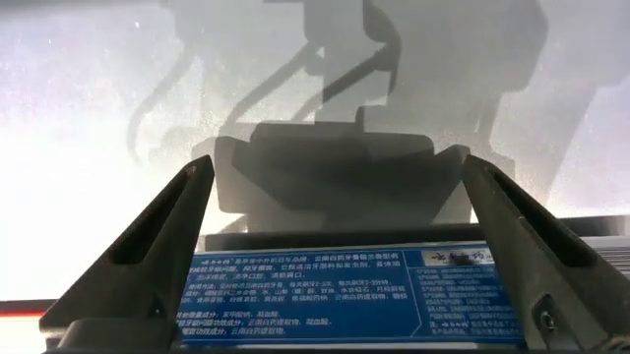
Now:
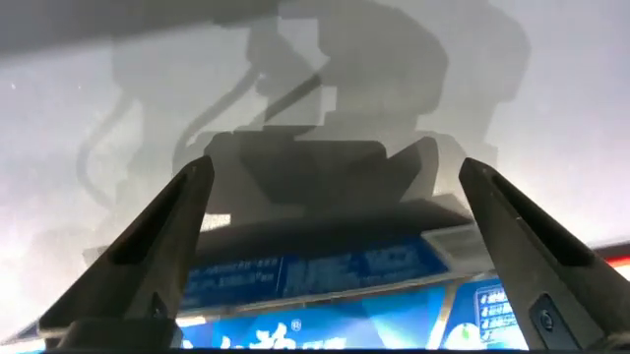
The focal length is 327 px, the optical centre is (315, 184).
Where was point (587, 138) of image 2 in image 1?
out of view
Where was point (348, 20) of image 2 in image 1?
out of view
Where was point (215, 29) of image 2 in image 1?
out of view
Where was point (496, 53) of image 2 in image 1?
out of view
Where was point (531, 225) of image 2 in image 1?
on the gripper
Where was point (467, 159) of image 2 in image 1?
on the gripper
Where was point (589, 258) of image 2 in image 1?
on the gripper
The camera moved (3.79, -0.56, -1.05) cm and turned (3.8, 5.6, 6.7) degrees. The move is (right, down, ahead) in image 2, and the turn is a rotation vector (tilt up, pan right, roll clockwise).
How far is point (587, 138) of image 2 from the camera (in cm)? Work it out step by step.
Same point in image 1: out of view, so can't triangulate
Estimated depth: about 15.3 cm
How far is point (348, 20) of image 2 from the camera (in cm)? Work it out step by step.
Same point in image 1: out of view, so can't triangulate
Estimated depth: about 14.5 cm
